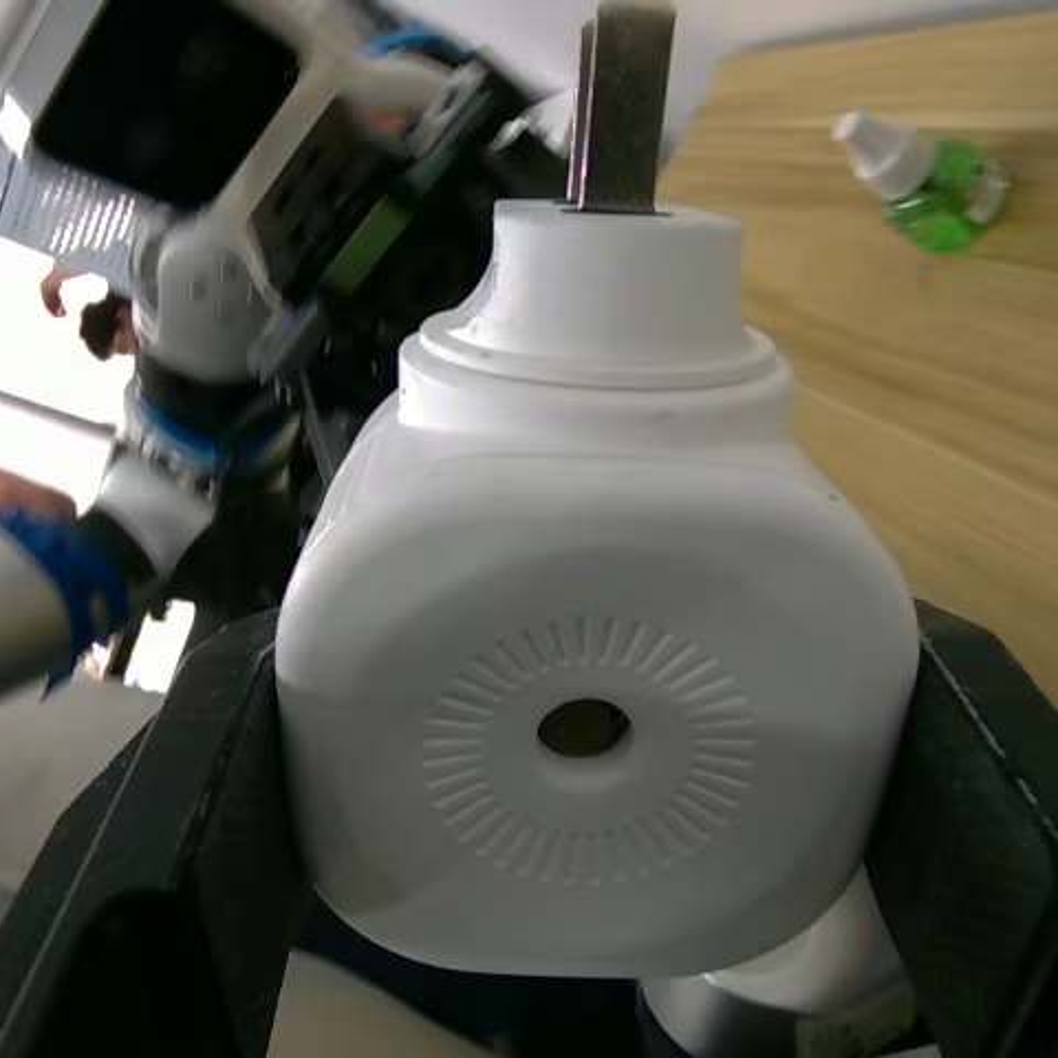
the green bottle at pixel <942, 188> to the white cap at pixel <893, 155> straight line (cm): 3.0
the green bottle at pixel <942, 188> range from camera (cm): 37.3
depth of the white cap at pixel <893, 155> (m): 0.362
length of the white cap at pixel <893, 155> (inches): 1.8
